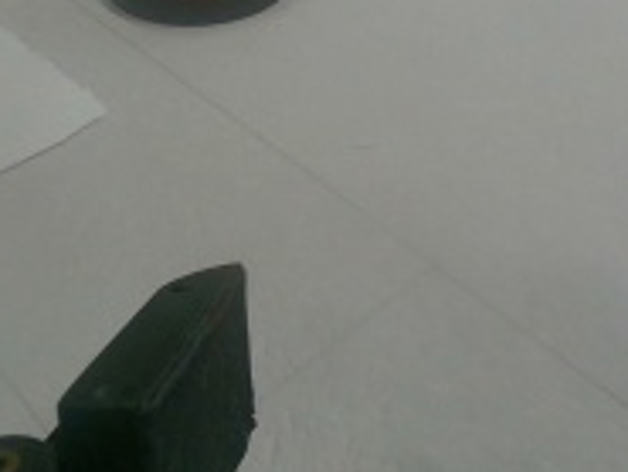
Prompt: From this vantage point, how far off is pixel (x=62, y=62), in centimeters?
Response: I'd estimate 25.2 centimeters.

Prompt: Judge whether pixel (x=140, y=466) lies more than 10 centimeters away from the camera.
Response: no

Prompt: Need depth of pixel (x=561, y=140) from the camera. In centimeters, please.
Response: 21.4 centimeters, roughly.

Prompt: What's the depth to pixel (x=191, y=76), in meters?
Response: It's about 0.243 meters away.

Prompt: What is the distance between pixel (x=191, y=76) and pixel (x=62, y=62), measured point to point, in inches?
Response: Just about 1.7 inches.

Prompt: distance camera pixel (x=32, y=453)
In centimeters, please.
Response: Roughly 7.1 centimeters.

